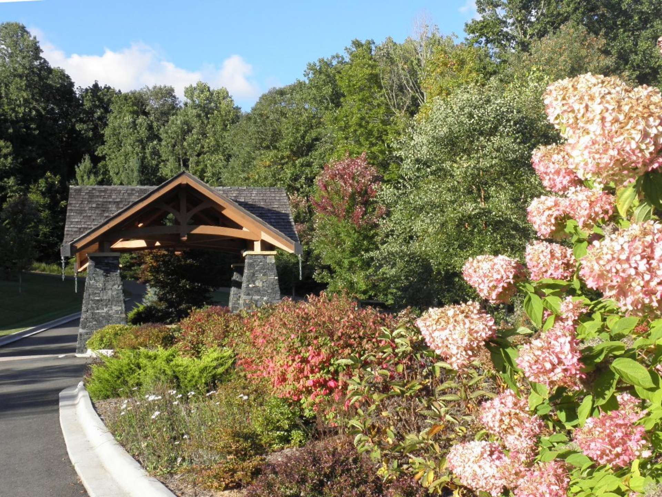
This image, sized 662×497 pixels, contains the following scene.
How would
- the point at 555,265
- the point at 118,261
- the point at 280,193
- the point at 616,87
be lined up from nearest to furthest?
the point at 616,87 < the point at 555,265 < the point at 118,261 < the point at 280,193

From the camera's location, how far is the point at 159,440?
659cm

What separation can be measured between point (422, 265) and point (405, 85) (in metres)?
17.8

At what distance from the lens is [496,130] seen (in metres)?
17.5

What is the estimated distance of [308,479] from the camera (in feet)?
16.4

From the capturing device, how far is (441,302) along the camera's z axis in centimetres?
2062

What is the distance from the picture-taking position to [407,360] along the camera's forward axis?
617 cm

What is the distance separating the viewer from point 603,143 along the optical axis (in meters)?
2.28

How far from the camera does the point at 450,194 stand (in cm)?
1658

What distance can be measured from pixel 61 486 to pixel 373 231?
56.1 ft

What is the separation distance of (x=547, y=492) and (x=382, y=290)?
19375 millimetres

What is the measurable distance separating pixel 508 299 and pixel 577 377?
802 mm

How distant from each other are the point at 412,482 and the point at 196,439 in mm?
2466

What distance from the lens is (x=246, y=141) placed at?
40656 mm

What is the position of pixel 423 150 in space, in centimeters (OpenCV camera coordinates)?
(262, -277, 1762)

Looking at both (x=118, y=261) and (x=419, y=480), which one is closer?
(x=419, y=480)

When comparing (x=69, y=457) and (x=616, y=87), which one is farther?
(x=69, y=457)

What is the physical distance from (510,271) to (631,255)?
1084mm

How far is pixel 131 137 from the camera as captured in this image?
50812mm

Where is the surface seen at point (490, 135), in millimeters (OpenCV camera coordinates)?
(4509, -3183, 17562)

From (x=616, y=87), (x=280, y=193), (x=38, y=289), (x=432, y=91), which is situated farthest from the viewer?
(x=38, y=289)

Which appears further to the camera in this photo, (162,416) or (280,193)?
(280,193)

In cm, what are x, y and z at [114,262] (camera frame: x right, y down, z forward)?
(-549, 35, 1574)
